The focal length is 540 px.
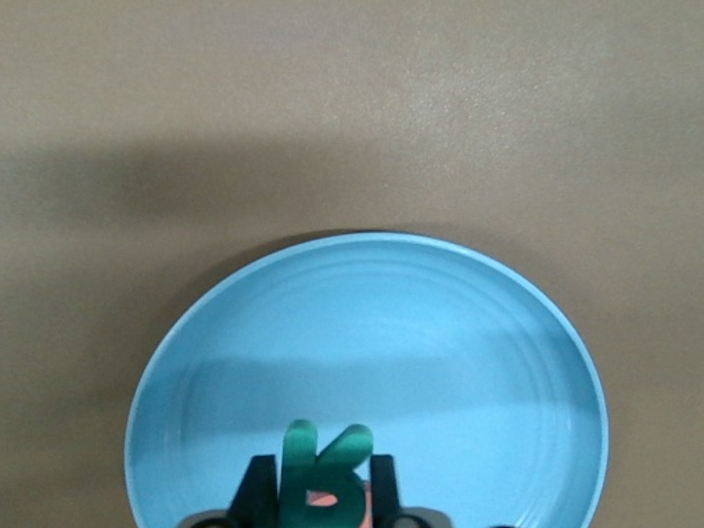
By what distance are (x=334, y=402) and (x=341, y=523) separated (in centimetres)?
8.4

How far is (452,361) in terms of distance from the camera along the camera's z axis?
228 millimetres

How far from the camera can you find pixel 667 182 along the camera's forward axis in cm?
22.3

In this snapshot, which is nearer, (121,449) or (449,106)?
(449,106)

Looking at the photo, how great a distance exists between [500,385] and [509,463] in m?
0.04

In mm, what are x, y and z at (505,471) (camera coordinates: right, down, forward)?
(70, 95, 239)

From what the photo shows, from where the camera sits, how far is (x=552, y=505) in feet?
0.76

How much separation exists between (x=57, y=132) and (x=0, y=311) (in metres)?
0.08

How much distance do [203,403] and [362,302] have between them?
0.08 metres

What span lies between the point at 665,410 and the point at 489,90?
16.8 centimetres

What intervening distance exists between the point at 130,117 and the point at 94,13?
3.8cm

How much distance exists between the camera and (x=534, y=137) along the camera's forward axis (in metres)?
0.22

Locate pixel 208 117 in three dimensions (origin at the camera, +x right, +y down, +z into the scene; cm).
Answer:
(-5.5, -5.6, 20.9)

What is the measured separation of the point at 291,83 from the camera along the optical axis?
208 mm

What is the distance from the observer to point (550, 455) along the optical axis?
0.762ft

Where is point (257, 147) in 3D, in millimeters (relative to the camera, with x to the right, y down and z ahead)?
(-37, -45, 212)

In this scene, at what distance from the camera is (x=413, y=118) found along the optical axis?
8.37 inches

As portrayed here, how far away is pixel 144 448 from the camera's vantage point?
213 mm

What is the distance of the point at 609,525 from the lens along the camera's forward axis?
0.25m

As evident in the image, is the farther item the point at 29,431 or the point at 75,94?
the point at 29,431
